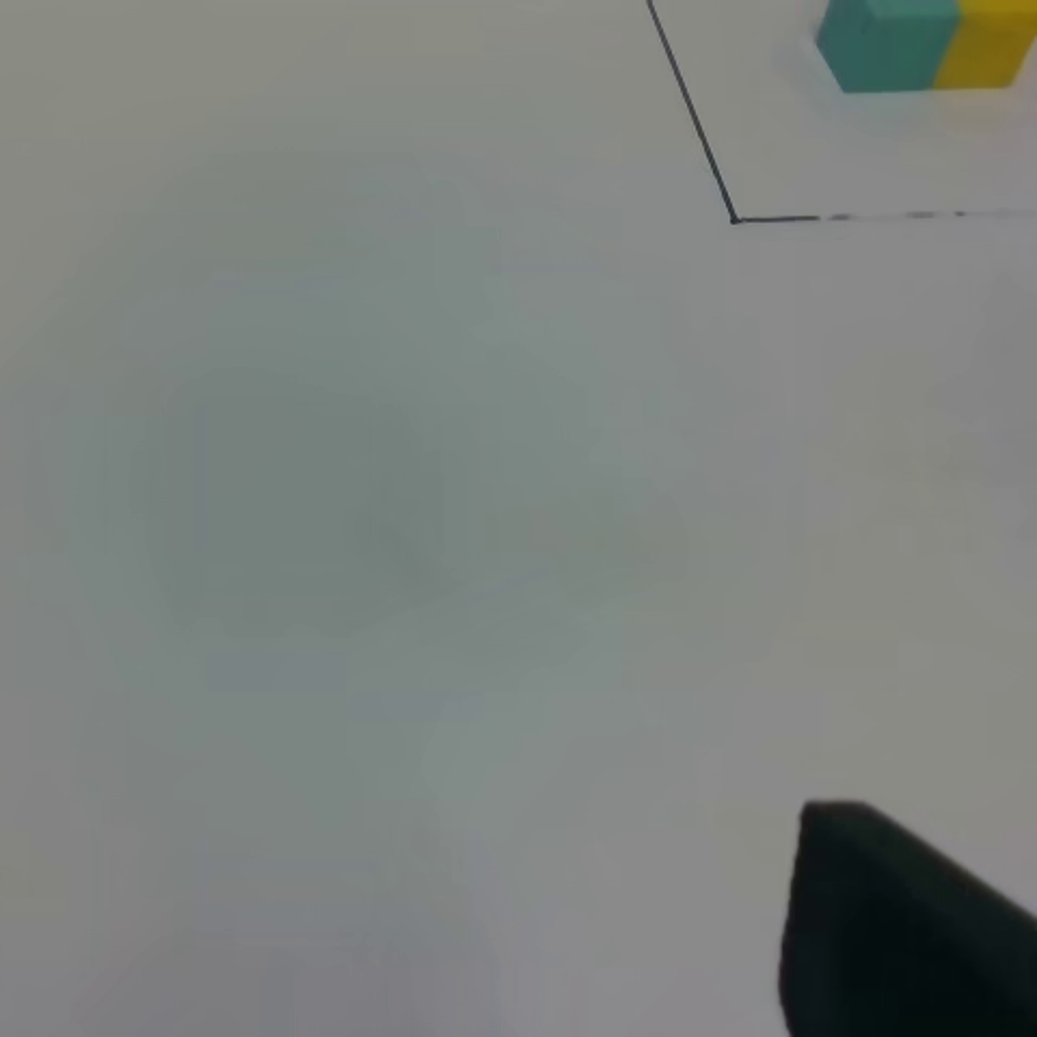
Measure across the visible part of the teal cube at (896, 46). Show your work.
Real span ≈ 5.4 cm
Edges: (819, 46), (947, 46)
Span in the image = 947 - 819 = 128 px
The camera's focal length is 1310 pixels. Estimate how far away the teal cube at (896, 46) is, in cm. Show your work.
Distance from the camera = focal length * real span / span in the image = 1310 * 5.4 / 128 = 55.3 cm
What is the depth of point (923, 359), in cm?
48.6
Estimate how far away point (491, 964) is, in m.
0.347
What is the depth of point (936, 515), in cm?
44.3
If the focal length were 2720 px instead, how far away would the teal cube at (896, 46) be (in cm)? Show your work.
Distance from the camera = focal length * real span / span in the image = 2720 * 5.4 / 128 = 114.8 cm
